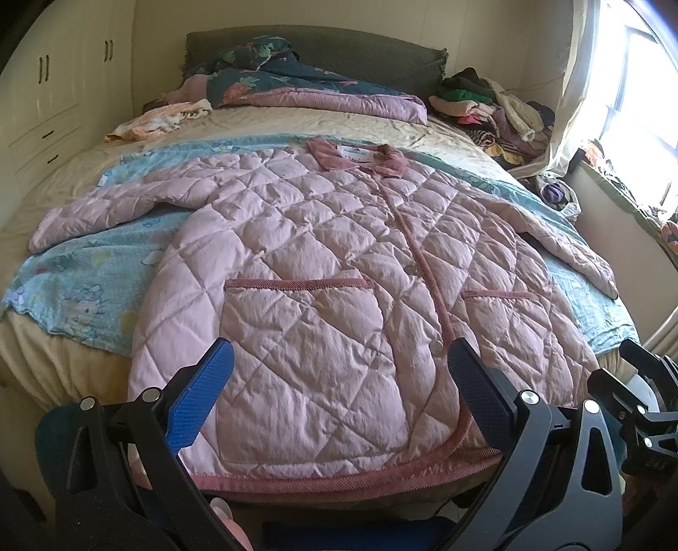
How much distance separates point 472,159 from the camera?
88.7 cm

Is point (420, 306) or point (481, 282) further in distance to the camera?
point (481, 282)

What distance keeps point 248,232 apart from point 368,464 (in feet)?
0.859

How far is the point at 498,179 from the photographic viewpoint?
0.764 m

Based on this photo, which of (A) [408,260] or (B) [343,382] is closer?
(B) [343,382]

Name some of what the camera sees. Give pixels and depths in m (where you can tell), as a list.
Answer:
- pink coat (322, 271): 0.257 m
- bed (297, 123): 0.866 m
- blue sheet (85, 288)

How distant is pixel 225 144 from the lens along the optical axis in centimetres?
57.8

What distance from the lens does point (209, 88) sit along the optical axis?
106.3 centimetres

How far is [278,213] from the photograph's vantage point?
32.9 cm

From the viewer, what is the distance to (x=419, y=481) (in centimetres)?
14.9

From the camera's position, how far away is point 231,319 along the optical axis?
0.666 ft

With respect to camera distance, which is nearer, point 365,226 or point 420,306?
point 420,306

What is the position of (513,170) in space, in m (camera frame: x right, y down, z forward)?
(1.259, -0.717, 1.470)

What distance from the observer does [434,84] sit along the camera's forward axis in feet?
5.315

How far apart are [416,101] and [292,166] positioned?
3.880ft

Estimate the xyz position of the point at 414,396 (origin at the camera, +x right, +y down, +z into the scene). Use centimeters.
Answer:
(6.1, 10.1, 18.6)

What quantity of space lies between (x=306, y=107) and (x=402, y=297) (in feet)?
4.132

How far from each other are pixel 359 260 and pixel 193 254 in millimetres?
174
